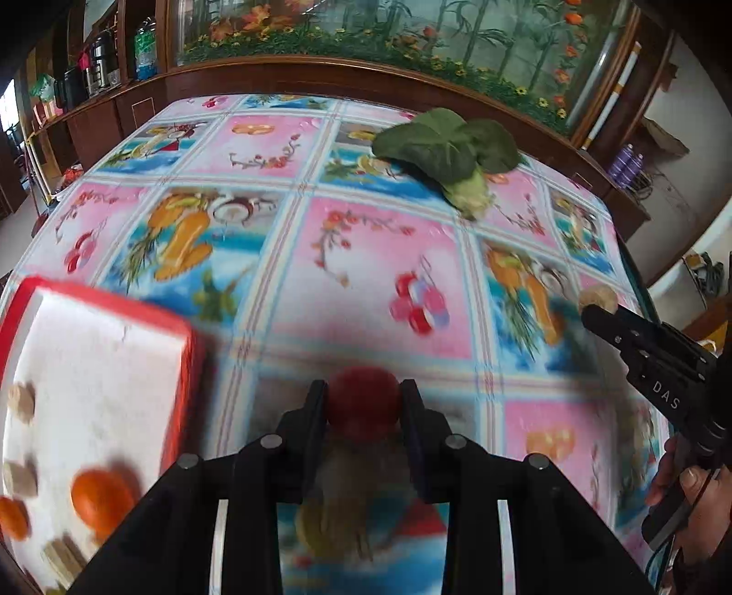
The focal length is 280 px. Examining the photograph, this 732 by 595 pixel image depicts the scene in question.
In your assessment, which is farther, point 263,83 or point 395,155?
point 263,83

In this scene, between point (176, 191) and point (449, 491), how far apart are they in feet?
0.910

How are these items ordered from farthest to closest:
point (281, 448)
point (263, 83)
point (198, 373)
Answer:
point (263, 83)
point (198, 373)
point (281, 448)

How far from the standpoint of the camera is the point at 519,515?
54mm

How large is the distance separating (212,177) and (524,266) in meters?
0.294

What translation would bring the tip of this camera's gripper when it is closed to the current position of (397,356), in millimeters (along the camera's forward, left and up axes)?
(23, -20, 12)

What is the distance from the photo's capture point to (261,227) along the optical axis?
18.4 cm

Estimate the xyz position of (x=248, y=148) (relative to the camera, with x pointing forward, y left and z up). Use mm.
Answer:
(236, 116, 171)

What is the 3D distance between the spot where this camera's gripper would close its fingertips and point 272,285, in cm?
8.1

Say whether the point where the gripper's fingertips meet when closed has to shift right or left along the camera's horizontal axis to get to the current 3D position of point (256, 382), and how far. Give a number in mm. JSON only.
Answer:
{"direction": "left", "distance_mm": 53}

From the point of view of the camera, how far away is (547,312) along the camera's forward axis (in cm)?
19.7

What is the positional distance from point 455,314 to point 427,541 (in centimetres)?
13.7

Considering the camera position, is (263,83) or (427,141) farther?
(263,83)

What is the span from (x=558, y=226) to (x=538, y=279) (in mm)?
136

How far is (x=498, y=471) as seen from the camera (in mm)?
65

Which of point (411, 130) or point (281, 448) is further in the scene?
point (411, 130)

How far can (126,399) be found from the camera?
0.353ft

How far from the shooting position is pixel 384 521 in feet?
0.356

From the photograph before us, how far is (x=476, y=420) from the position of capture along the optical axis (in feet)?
0.466

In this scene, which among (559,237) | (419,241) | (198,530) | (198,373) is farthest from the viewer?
(559,237)

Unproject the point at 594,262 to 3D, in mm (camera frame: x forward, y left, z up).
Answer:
(266, -300, 68)

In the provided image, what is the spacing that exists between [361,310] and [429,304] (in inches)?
1.77

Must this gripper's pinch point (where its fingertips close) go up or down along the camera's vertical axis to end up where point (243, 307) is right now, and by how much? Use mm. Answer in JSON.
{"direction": "up", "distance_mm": 39}

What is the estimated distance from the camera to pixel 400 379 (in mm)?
147

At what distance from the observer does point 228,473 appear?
6.8 cm

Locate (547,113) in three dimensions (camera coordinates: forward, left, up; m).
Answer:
(0.730, -0.757, 0.820)

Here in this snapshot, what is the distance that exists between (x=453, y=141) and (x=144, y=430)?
304 millimetres
